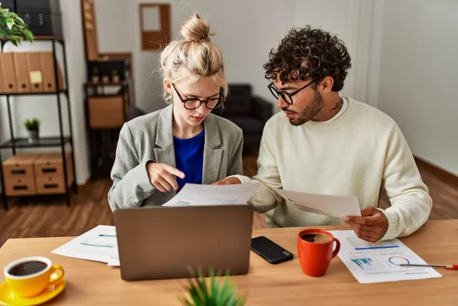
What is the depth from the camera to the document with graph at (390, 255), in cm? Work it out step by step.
Opposite edges: (338, 255), (441, 275)
Real size across the view ≈ 28.2 cm
Apparent size = sqrt((441 - 338)^2 + (275 - 255)^2) = 105 px
Focal length ≈ 430 px
Depth = focal length * real size / apparent size = 430 * 28.2 / 105 = 115.5 cm
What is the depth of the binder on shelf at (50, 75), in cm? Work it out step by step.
Opposite edges: (48, 51), (53, 92)
Real size across the view ≈ 34.3 cm
Apparent size = sqrt((53 - 48)^2 + (92 - 51)^2) = 41 px
Depth = focal length * real size / apparent size = 430 * 34.3 / 41 = 359.7 cm
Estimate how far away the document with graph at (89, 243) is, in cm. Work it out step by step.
Opposite edges: (51, 251), (119, 265)
Real size across the view ≈ 19.7 cm
Apparent size = sqrt((119 - 51)^2 + (265 - 251)^2) = 69 px
Depth = focal length * real size / apparent size = 430 * 19.7 / 69 = 122.8 cm
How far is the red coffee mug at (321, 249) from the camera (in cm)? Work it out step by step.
Opposite edges: (317, 228), (317, 277)
Real size across the view ≈ 11.8 cm
Apparent size = 277 - 228 = 49 px
Depth = focal length * real size / apparent size = 430 * 11.8 / 49 = 103.6 cm
